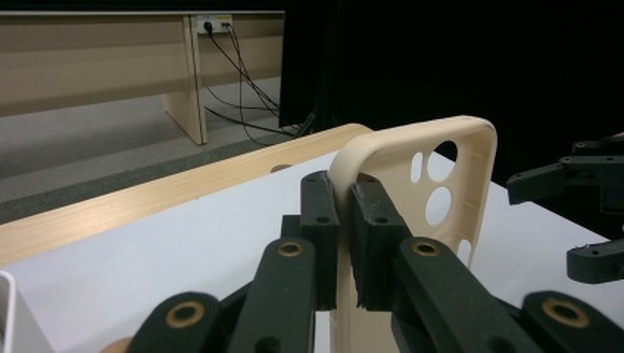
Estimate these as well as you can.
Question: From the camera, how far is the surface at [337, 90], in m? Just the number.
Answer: 1.473

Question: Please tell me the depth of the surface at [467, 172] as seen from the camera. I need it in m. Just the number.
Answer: 0.161

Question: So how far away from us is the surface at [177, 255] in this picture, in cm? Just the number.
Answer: 33.7

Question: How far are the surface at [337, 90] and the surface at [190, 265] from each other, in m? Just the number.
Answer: 1.269

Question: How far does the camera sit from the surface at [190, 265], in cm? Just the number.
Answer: 32.8

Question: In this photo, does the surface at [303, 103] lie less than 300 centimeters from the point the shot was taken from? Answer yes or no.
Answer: Yes

